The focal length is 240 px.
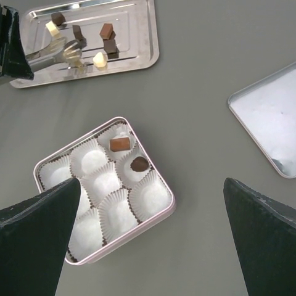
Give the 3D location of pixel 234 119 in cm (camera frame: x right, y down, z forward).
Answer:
(16.0, -5.2, 44.0)

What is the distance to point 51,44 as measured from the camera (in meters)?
0.512

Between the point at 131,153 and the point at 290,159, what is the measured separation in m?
0.270

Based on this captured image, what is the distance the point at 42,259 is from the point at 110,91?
0.447 meters

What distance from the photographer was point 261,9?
0.531 metres

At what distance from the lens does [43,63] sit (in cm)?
47.4

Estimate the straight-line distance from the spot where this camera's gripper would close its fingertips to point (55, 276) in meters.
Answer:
0.070

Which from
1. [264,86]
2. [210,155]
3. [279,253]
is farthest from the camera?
[264,86]

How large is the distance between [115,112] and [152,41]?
0.193 metres

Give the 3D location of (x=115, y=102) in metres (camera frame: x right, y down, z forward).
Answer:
(-0.068, -0.095, 0.501)

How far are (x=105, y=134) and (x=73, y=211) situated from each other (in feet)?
1.002

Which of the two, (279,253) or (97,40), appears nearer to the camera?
(279,253)

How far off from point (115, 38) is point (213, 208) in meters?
0.441

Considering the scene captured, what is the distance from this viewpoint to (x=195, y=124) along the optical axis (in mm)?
450

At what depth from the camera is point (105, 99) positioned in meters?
0.508

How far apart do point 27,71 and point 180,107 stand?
11.12 inches

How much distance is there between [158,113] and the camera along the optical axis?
1.554 feet

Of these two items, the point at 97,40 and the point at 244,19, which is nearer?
the point at 244,19

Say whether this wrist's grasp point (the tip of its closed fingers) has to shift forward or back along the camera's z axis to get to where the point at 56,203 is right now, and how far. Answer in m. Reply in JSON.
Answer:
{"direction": "back", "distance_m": 0.034}

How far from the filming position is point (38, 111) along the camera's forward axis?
52.5 cm

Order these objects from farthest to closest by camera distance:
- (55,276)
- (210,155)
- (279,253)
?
(210,155) → (55,276) → (279,253)

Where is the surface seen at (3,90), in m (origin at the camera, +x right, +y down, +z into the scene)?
(-0.334, -0.133, 0.567)

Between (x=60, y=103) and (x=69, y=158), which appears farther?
(x=60, y=103)

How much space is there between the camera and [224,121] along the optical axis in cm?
44.2

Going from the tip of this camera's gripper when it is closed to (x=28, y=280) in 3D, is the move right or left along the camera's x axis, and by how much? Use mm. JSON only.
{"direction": "left", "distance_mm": 47}

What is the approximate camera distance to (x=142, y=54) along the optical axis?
53.7 centimetres

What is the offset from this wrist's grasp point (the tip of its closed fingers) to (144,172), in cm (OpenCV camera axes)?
(-0.9, 2.0, 26.7)
